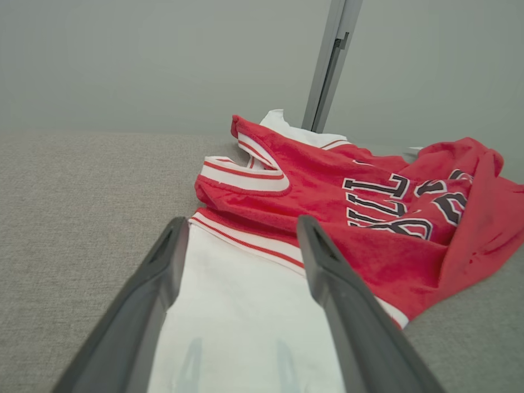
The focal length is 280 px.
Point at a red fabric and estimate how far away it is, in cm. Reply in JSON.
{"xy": [414, 269], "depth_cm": 19.0}
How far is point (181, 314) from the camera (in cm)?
15.9
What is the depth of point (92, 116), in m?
0.622
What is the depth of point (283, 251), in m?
0.194
